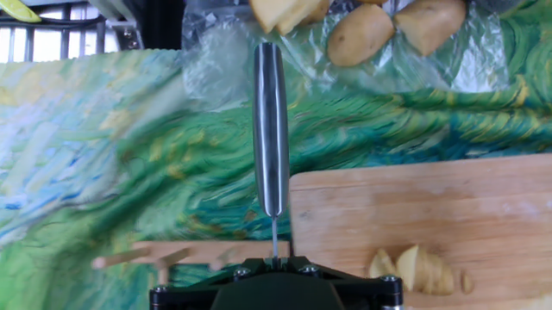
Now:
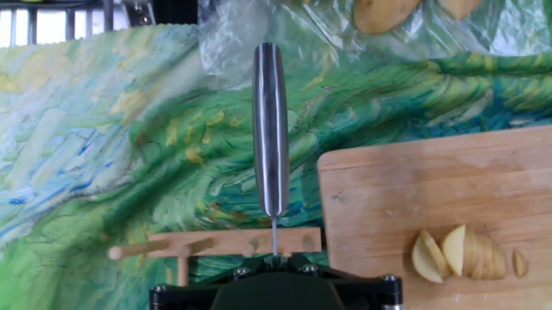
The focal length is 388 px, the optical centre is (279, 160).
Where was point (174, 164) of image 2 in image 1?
[157, 179]
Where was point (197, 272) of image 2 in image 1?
[177, 277]
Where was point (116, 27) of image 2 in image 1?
[106, 50]
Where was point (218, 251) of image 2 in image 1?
[196, 259]
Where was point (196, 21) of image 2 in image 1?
[181, 49]
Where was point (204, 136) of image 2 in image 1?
[186, 154]
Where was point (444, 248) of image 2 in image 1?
[398, 265]
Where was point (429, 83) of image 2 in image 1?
[392, 115]
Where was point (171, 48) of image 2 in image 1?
[157, 71]
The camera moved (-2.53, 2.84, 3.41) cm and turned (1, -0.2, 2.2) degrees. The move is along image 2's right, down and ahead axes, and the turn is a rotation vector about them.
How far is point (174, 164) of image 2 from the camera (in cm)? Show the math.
Same point in image 1: (157, 179)
Lens distortion: small
With the camera's turn undone = (157, 179) rotated by (-1, 0.2, -2.2) degrees = (159, 190)
Parallax in y = 190 - 164 = 26 px
Pixels from centre = 190 - 160 = 30 px
Depth = (focal length * move down - pixels from centre * move ahead) / parallax = (388 * 2.84 - 30 * 3.41) / 26 = (1101.92 - 102.3) / 26 = 999.62 / 26 = 38.4 cm
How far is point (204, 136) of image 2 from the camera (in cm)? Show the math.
Same point in image 1: (186, 154)
Lens distortion: small
With the camera's turn undone = (186, 154) rotated by (-1, 0.2, -2.2) degrees = (187, 164)
Parallax in y = 164 - 136 = 28 px
Pixels from centre = 164 - 160 = 4 px
Depth = (focal length * move down - pixels from centre * move ahead) / parallax = (388 * 2.84 - 4 * 3.41) / 28 = (1101.92 - 13.64) / 28 = 1088.28 / 28 = 38.9 cm
